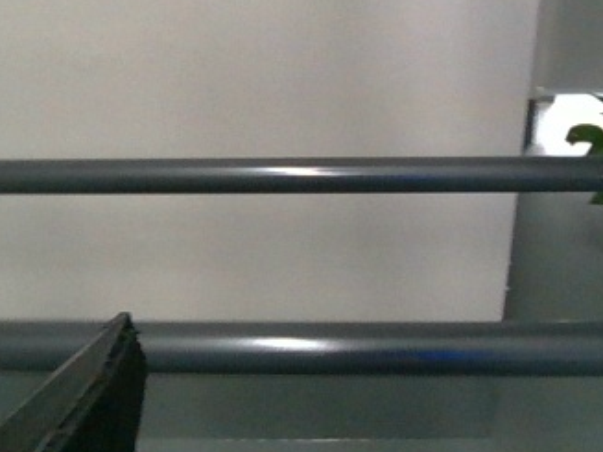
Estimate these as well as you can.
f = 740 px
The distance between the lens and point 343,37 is 27.7 inches.
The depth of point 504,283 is 34.0 inches.
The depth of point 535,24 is 27.1 inches.
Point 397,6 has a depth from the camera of 26.9 inches.
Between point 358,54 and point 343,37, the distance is 0.9 inches.
